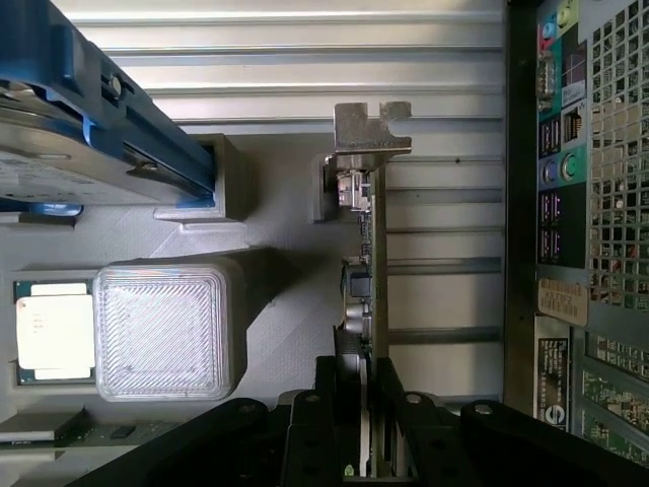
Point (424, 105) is 0.0 in above the table.
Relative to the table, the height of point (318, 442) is 5.4 in.
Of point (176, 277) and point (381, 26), point (381, 26) is lower.
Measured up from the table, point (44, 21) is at 6.0 in.
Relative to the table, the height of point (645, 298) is 3.5 in.
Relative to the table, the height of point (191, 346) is 5.6 in.
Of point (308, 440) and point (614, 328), point (614, 328) is lower.
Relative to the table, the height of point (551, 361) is 0.8 in.
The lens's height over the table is 8.8 in.
